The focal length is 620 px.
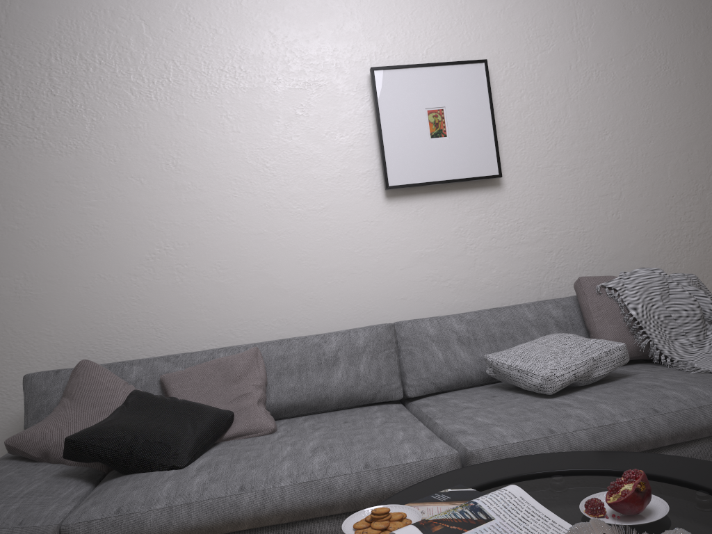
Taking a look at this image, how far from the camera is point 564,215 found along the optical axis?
10.2 ft

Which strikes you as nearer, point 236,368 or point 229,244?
point 236,368

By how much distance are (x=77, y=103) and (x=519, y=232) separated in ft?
6.95

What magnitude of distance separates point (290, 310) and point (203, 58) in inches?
47.9

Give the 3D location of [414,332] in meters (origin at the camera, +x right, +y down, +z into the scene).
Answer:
(0.15, 0.28, 2.62)

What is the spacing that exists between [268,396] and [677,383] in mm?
1497

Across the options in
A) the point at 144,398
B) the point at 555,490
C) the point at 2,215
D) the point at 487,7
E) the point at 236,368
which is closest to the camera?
the point at 555,490

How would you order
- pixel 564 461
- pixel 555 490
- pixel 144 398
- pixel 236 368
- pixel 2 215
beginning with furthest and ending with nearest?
pixel 2 215 → pixel 236 368 → pixel 144 398 → pixel 564 461 → pixel 555 490

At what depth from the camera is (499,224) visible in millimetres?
3037

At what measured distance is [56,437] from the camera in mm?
2088

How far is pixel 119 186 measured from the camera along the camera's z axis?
2730mm

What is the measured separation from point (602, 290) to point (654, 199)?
0.84m

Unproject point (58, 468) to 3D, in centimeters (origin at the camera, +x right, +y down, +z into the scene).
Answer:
(-105, 66, 202)

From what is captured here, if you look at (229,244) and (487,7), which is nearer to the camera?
(229,244)

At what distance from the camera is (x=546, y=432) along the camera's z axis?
73.1 inches

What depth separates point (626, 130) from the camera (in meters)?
3.17

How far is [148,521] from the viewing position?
162cm

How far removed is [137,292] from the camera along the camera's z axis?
2732 millimetres

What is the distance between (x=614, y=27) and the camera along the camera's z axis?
3.17 metres

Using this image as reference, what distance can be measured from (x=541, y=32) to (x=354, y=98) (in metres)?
1.03

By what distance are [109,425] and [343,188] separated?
4.78ft

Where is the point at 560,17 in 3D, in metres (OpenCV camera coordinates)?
(0.91, -1.27, 3.12)

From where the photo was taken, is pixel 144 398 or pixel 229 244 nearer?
pixel 144 398
